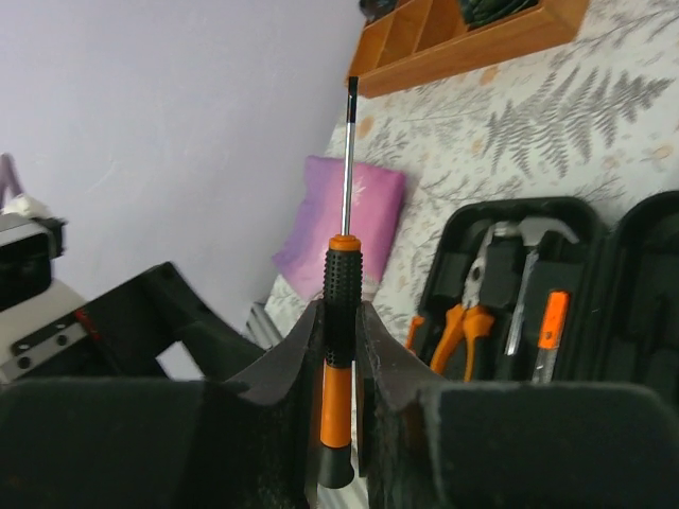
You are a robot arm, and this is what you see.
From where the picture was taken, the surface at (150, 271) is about 25.9 centimeters away.
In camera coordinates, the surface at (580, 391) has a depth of 3.4 centimeters.
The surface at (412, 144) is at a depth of 51.8 centimeters.
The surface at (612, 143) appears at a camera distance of 30.1 centimeters.
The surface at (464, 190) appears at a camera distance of 41.9 centimeters.
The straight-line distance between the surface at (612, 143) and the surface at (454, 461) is 34.3 centimeters.
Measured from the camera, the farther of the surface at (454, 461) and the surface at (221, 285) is the surface at (221, 285).
